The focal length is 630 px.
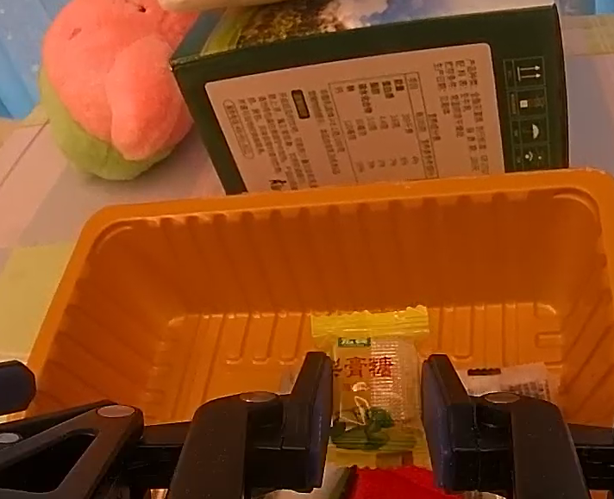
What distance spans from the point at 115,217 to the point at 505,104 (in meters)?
0.217

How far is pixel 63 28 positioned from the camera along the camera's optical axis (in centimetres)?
45.2

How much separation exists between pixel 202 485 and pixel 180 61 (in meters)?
0.298

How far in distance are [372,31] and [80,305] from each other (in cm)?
20.3

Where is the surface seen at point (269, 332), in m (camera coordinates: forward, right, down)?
(0.349, -0.021, 0.045)

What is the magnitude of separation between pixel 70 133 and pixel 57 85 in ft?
0.123

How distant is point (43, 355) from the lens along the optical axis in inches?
11.70

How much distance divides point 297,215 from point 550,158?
0.471 ft

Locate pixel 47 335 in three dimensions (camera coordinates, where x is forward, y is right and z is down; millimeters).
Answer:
(306, -131, 44)

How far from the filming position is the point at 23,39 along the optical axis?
43.36 inches

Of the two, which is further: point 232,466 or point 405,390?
point 405,390

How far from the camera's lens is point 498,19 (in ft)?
0.929

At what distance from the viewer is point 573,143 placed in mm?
391

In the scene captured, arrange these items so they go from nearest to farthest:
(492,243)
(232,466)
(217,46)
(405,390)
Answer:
(232,466) < (405,390) < (492,243) < (217,46)

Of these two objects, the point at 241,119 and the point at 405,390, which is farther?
the point at 241,119

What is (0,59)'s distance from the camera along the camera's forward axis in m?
1.176

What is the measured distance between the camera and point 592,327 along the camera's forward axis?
0.809 ft

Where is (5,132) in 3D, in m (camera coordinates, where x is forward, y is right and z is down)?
(1.068, -0.549, -0.203)

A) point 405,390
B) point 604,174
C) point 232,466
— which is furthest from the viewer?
point 604,174

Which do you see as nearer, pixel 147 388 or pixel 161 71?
pixel 147 388

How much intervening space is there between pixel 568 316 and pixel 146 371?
22.5cm

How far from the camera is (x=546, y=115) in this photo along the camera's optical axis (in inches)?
12.42

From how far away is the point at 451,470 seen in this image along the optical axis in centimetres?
9.4
